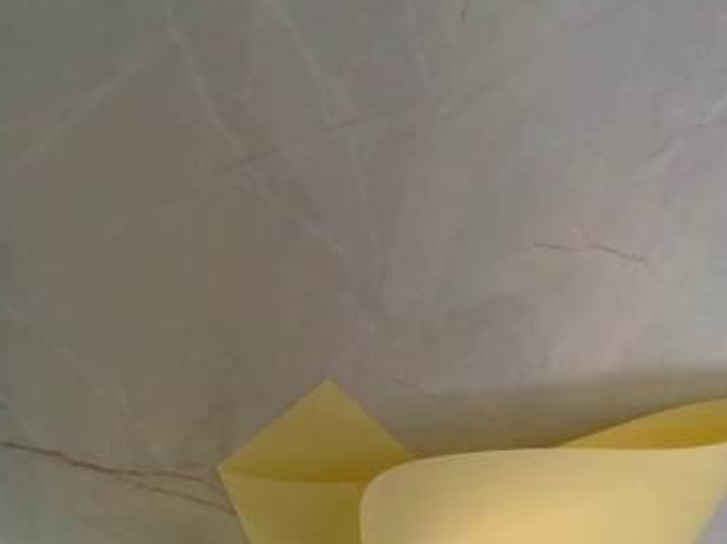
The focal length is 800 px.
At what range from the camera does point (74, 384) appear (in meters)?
0.073

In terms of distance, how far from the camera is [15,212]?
63 millimetres

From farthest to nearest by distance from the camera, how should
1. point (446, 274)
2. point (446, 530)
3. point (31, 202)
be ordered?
point (446, 530) → point (446, 274) → point (31, 202)

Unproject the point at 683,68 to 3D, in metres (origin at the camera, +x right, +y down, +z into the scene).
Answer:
(0.032, -0.020, 0.082)

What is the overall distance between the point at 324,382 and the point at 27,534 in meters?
0.035

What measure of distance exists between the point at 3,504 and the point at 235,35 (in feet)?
0.166

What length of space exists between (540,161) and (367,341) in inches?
1.00

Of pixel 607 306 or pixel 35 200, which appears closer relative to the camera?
pixel 35 200

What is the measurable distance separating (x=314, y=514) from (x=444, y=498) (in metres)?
0.018

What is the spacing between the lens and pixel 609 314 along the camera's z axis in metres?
0.097

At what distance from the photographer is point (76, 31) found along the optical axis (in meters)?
0.058

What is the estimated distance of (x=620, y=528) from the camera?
120 mm

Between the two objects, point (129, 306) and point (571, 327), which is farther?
point (571, 327)

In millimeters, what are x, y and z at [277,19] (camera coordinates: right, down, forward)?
(-7, -20, 64)

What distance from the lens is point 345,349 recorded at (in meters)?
0.084

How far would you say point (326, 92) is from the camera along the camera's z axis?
0.224 ft

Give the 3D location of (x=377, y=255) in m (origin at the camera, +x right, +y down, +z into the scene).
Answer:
(0.001, -0.002, 0.079)

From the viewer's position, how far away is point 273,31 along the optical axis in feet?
0.210

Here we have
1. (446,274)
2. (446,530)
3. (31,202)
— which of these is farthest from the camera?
(446,530)

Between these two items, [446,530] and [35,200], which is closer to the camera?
[35,200]

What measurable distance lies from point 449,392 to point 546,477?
24mm

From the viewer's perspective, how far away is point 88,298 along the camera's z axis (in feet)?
0.228
